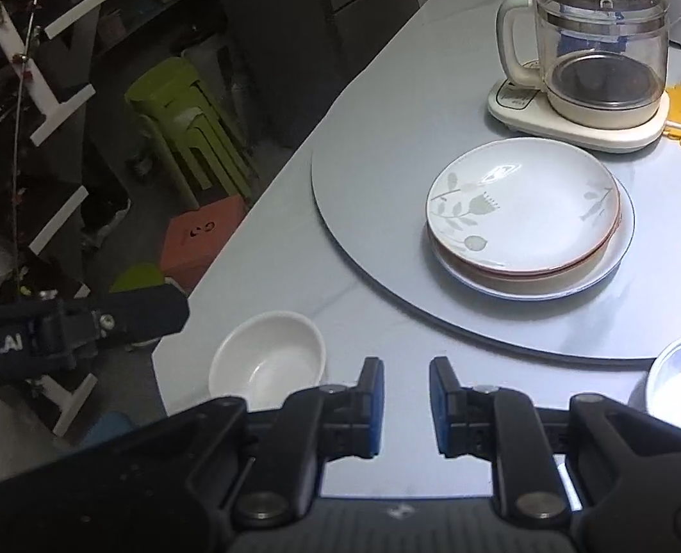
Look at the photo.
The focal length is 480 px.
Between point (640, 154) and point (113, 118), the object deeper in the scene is point (113, 118).
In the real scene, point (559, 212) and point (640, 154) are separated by 16.8 centimetres, point to point.
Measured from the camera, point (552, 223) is 42.3 centimetres away.
